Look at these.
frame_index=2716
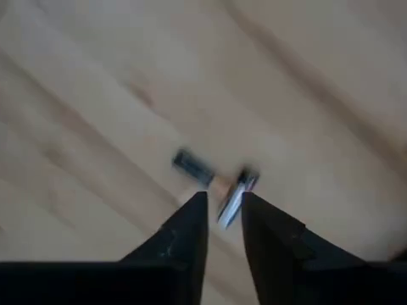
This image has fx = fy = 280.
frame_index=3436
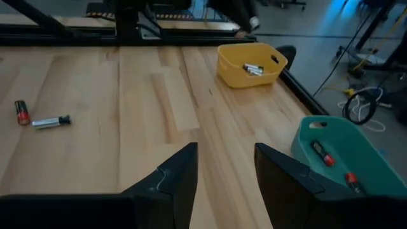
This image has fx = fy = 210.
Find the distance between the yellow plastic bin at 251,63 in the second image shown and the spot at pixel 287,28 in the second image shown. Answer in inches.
130.1 inches
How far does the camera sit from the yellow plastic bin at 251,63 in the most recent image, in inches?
21.3 inches
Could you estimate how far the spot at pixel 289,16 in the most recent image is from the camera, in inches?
150.4 inches
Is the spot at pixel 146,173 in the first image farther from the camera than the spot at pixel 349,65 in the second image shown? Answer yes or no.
no
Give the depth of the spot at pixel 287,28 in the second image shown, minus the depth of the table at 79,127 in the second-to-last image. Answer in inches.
122.5 inches
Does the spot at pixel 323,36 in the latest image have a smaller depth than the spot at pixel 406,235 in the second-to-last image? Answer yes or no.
no
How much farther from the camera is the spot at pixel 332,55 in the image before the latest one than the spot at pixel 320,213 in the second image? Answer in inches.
5.2 inches
